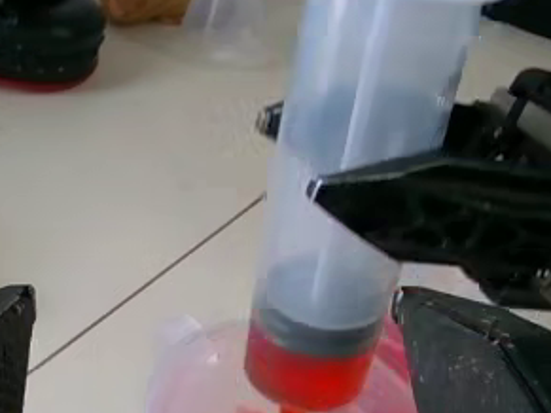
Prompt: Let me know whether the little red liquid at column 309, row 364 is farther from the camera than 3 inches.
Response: yep

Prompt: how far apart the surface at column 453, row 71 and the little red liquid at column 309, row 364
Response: 88 millimetres

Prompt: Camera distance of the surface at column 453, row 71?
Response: 180 millimetres

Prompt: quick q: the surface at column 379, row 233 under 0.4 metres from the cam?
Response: yep

